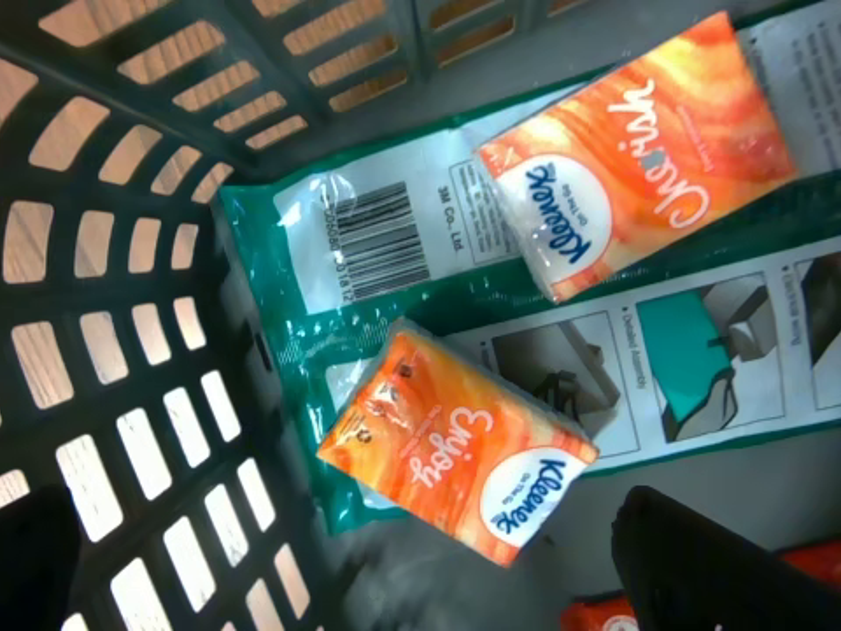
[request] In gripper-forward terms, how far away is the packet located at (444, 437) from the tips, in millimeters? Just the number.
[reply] 74
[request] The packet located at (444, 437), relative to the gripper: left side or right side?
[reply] right
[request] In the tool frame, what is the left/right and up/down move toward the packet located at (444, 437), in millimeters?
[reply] right 33; down 41
